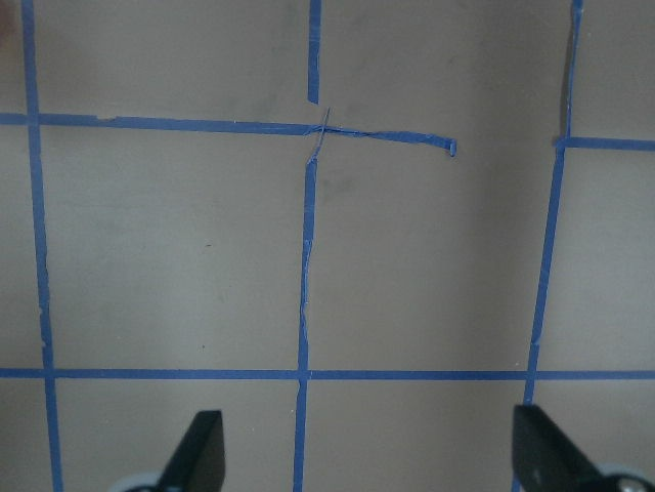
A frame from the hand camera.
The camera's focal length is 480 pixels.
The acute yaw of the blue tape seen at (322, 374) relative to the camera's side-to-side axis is 2 degrees.
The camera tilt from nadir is 12 degrees.
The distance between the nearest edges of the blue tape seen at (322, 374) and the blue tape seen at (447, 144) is 218 millimetres.
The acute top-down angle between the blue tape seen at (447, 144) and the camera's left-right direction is 4 degrees.
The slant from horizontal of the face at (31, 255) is 0 degrees.
